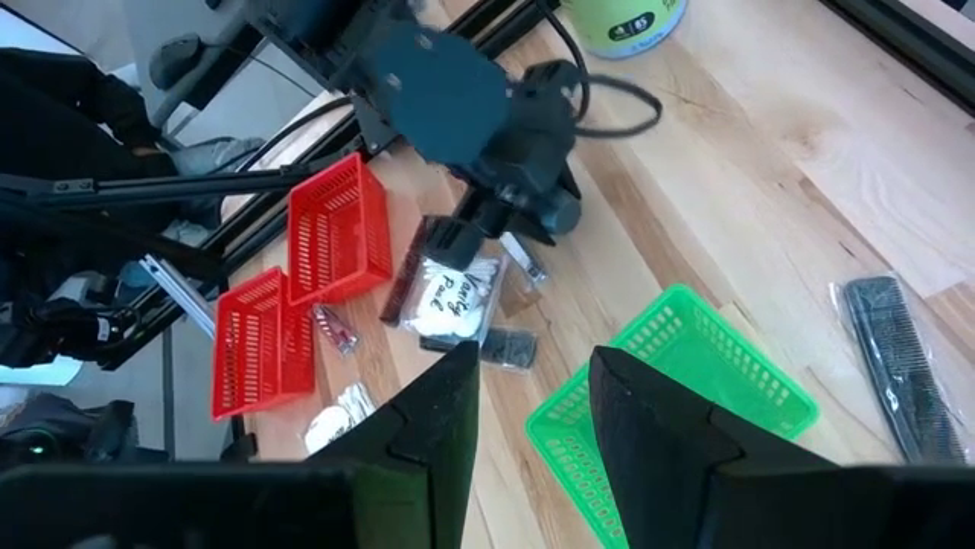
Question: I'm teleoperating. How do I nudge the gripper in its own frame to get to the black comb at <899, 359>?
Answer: right: 0.246 meters, down: 0.099 meters and forward: 0.173 meters

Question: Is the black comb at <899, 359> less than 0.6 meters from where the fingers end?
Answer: yes

